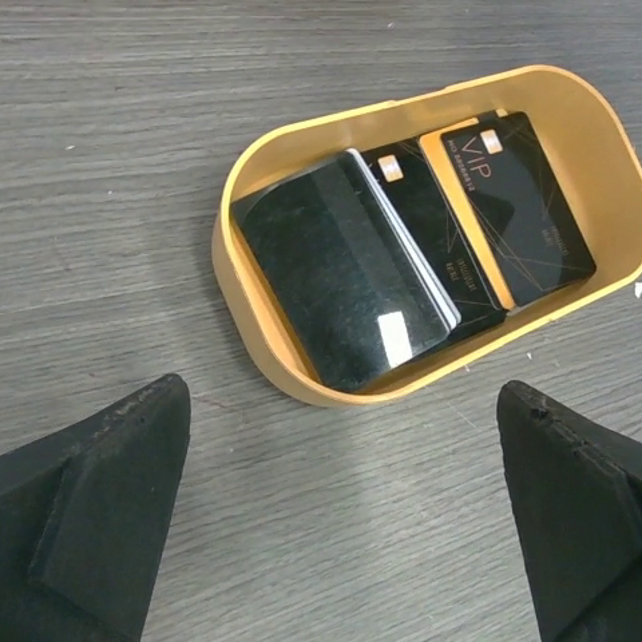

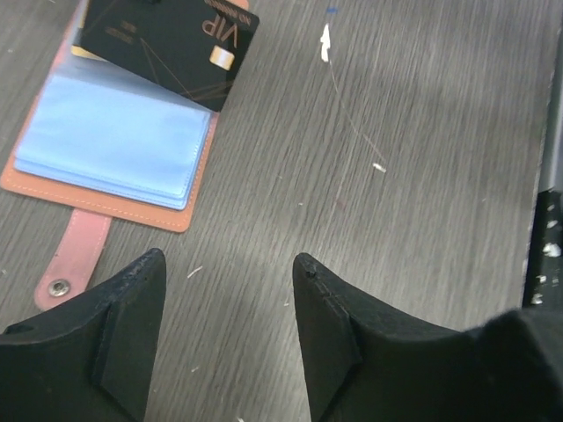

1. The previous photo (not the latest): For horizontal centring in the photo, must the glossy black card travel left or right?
left
